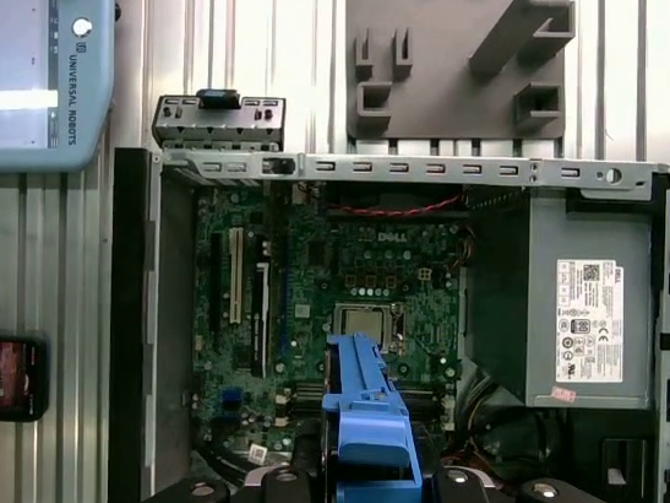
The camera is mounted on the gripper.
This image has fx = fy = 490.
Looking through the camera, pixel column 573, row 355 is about 30.4 centimeters away.
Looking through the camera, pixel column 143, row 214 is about 29.2 centimeters away.
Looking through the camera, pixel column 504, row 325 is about 35.1 centimeters away.
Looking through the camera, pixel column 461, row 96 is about 45.5 centimeters away.
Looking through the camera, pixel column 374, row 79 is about 45.3 centimeters away.
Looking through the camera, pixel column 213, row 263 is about 44.1 centimeters away.
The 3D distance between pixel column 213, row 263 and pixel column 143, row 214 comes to 15.3 centimeters.
